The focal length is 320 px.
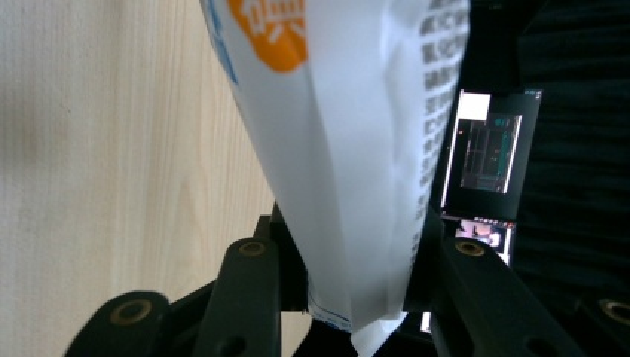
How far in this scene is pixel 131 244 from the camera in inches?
7.53

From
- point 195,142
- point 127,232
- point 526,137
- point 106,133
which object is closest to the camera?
point 106,133

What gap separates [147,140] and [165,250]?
0.249 feet

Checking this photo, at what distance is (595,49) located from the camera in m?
1.960

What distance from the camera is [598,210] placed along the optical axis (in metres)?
2.003

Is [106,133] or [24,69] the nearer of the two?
[24,69]

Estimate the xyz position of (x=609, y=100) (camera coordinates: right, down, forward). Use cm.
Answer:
(179.5, -47.2, 195.0)

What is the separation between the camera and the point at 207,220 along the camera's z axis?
25.6 centimetres

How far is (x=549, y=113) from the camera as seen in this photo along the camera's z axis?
206.6 cm

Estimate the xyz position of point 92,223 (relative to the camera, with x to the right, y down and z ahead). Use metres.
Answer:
(-0.115, 0.024, 0.167)

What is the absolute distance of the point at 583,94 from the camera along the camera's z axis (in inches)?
78.54

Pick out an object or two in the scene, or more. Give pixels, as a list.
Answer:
- white pouch (349, 149)

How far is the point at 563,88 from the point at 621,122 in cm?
37.2

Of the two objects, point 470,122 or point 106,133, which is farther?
point 470,122

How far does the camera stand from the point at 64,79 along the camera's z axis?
14.5cm

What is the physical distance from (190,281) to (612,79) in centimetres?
262.8

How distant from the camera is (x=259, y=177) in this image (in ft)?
1.071

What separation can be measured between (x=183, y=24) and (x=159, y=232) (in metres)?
0.134
